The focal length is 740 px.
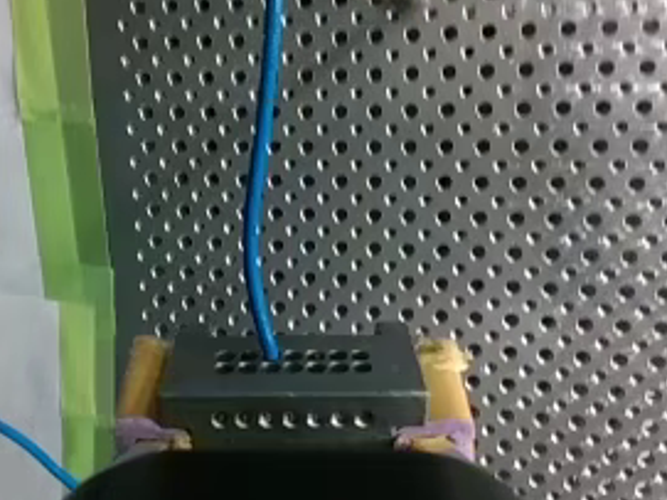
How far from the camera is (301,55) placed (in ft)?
1.388

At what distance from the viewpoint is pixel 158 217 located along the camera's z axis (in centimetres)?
46.2

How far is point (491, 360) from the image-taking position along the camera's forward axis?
44.8cm

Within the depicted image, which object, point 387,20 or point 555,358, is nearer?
point 387,20

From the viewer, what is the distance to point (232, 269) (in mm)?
462

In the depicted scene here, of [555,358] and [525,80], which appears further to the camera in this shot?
[555,358]

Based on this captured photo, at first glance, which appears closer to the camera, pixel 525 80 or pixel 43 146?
pixel 525 80

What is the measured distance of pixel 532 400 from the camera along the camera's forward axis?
0.450 metres

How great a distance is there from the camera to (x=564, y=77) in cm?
40.4

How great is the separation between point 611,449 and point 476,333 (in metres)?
0.105

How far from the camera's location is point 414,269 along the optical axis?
0.443m

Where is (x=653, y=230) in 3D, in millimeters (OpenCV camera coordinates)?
(173, -11, 415)

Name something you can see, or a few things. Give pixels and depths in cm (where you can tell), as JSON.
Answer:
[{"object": "black connector", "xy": [286, 390], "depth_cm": 10.6}, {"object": "blue cable", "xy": [254, 188]}]

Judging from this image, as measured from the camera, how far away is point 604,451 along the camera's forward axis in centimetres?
45.0

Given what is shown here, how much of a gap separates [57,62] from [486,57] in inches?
10.05

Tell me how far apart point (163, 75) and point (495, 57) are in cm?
19.1

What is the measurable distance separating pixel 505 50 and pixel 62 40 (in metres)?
0.261

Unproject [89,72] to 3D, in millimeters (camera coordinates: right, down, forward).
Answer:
(-149, -109, 447)
